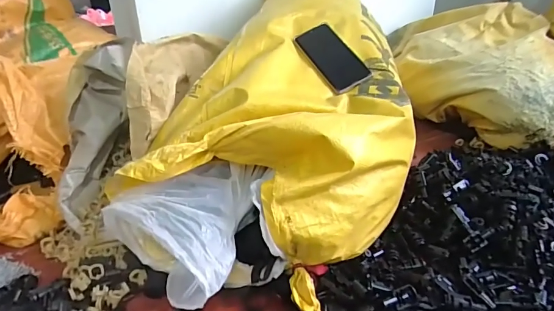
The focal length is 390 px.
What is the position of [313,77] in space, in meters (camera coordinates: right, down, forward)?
(0.065, -0.140, 0.701)

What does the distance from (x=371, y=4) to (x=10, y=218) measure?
1279 millimetres

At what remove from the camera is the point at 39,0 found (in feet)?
3.49

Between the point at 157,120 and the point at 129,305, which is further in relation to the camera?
the point at 157,120

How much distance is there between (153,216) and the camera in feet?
1.64

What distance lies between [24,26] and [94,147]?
0.60m

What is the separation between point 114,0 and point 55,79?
663 millimetres

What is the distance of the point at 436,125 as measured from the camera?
1.06 meters

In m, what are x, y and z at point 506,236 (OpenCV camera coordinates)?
(0.364, 0.128, 0.619)

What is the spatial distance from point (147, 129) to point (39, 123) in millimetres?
254

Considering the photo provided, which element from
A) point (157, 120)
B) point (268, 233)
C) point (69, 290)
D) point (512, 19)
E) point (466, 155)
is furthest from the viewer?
point (512, 19)

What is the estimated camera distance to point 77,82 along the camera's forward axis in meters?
0.72

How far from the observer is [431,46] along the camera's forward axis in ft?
3.50

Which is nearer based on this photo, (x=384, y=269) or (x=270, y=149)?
(x=270, y=149)

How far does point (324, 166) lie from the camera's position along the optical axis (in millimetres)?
521

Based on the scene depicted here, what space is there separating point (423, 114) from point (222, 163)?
675 mm

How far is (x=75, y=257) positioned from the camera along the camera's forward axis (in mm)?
639

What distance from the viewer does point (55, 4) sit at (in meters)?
1.09

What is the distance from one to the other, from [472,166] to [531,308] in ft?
0.90

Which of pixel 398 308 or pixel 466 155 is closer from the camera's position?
pixel 398 308

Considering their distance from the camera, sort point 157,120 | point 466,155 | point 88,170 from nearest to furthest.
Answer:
point 157,120
point 88,170
point 466,155

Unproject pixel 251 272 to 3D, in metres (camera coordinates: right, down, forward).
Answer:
(-0.036, 0.168, 0.559)

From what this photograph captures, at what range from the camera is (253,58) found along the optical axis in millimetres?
703
